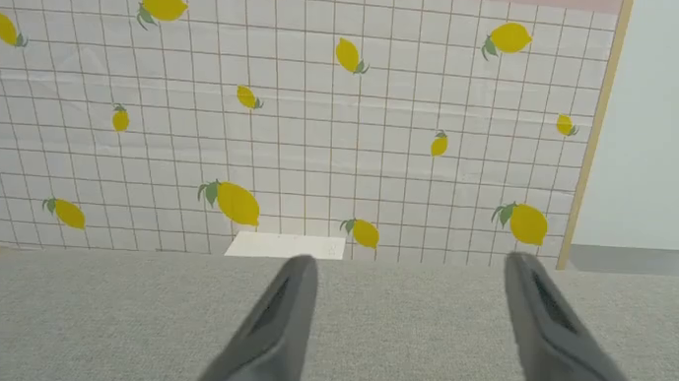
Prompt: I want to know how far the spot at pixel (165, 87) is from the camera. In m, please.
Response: 0.951 meters.

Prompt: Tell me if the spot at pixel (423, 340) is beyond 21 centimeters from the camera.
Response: Yes.

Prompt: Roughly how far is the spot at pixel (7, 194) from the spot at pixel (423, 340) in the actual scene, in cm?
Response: 103.2 centimeters.

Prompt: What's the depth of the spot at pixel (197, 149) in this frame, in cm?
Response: 99.1 centimeters.

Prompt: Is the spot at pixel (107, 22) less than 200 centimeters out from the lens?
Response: Yes.

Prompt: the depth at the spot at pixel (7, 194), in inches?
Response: 42.0 inches.

